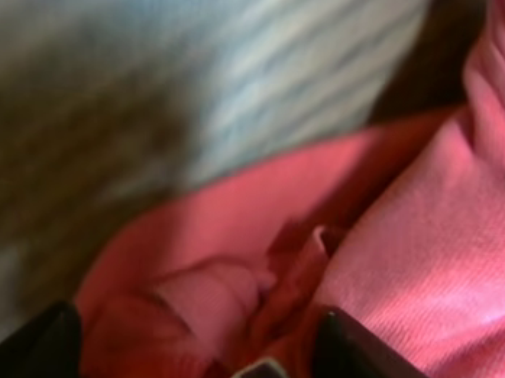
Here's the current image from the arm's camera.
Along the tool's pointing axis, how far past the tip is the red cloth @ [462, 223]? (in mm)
Around 13 millimetres
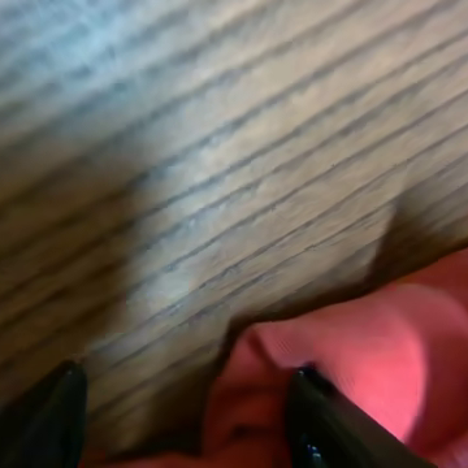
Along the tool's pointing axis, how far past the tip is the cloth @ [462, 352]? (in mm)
Around 9 millimetres
